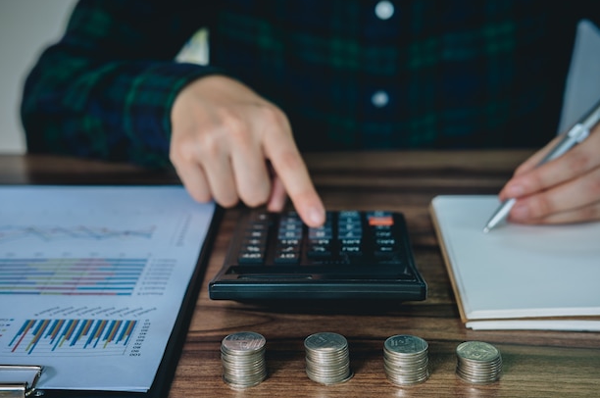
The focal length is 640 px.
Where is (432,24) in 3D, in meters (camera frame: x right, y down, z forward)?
(0.21, -0.27, 0.99)

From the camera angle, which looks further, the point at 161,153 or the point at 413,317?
the point at 161,153

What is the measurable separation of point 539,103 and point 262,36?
48 cm

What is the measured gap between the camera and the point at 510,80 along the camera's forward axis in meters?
1.04

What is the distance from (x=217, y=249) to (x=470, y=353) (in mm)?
247

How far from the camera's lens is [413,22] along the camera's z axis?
3.20ft

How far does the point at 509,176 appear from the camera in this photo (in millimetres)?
711

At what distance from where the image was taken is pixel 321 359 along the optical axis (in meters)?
0.36

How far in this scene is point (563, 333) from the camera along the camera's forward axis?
405 mm

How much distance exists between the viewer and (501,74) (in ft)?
3.38

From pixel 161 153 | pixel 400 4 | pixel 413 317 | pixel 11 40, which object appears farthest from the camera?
pixel 11 40

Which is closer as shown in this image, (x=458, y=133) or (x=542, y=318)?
(x=542, y=318)

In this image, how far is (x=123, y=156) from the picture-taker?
806 mm

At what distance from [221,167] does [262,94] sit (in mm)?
450

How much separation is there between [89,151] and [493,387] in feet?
2.04

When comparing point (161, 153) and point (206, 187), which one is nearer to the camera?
point (206, 187)

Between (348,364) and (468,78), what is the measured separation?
0.76 meters

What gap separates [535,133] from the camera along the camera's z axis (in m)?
1.09

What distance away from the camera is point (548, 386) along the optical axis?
351mm

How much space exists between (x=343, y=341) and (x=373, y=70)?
70 centimetres

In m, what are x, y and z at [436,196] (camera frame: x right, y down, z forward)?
(0.14, 0.00, 0.66)

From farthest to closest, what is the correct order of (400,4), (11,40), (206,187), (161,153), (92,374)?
1. (11,40)
2. (400,4)
3. (161,153)
4. (206,187)
5. (92,374)

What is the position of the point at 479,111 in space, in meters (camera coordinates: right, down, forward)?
(0.29, -0.14, 1.05)
